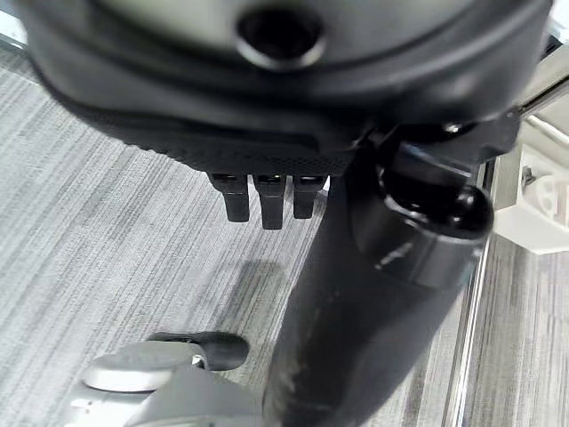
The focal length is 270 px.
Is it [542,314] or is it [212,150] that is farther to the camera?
[542,314]

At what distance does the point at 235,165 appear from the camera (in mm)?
80

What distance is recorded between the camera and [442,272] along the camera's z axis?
63 mm

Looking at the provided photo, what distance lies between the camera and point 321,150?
67 millimetres

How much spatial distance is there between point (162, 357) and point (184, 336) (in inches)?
12.61

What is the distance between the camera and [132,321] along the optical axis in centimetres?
52.2

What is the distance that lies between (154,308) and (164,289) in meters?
0.038

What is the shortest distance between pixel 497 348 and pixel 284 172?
0.866 metres

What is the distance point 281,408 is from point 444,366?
698 mm

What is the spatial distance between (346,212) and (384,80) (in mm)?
30

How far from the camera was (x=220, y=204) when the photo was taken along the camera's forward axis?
606 mm

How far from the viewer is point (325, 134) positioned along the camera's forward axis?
59 millimetres

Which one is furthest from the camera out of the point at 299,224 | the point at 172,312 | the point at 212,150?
the point at 299,224

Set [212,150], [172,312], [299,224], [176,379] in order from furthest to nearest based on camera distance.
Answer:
1. [299,224]
2. [172,312]
3. [176,379]
4. [212,150]

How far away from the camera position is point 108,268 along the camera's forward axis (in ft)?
1.736

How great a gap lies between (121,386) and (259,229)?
429 millimetres

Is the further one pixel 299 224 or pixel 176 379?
pixel 299 224

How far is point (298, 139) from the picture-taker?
0.199 ft

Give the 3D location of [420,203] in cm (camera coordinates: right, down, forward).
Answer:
(3.0, -0.6, 6.5)

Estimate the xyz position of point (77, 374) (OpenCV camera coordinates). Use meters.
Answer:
(-0.386, 0.262, 0.487)

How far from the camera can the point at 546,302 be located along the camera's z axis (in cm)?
77.2

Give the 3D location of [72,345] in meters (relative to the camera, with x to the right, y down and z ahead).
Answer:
(-0.398, 0.211, 0.491)

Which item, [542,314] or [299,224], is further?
[542,314]
